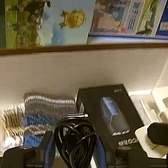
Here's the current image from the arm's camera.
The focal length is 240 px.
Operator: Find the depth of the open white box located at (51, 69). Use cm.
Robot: 35 centimetres.
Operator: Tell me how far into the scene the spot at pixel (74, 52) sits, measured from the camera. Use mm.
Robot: 337 millimetres.
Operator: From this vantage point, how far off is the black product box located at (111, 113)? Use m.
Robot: 0.35 metres.
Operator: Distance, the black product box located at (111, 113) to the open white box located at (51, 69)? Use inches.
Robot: 4 inches.
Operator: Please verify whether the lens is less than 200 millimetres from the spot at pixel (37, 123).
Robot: No.
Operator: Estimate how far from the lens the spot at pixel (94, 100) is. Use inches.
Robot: 14 inches.
